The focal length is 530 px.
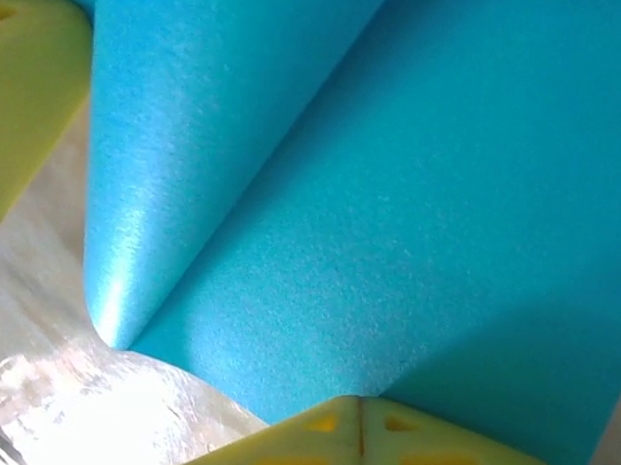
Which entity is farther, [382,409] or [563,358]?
[382,409]

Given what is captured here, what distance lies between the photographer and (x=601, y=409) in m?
0.064

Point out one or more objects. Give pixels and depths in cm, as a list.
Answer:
- paper (490, 153): 6.0 cm

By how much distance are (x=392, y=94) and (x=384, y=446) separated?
0.154 ft

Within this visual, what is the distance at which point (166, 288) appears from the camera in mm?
108

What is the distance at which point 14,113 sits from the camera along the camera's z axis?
0.275 ft

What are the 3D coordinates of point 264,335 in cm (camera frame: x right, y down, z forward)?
(-0.8, 1.9, 10.0)

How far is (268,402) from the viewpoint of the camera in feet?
0.354

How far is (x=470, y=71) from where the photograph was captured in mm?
57

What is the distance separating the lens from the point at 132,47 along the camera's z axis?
65 millimetres

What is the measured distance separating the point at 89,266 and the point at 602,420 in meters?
0.096

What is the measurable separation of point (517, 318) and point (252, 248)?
4.5 cm

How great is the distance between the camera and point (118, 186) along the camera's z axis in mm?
84

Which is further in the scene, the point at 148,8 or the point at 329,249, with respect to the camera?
the point at 329,249

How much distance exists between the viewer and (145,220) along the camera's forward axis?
88mm

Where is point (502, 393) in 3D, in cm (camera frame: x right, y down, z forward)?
(2.7, 2.2, 7.1)

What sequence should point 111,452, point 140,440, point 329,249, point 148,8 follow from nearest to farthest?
point 148,8 → point 329,249 → point 140,440 → point 111,452
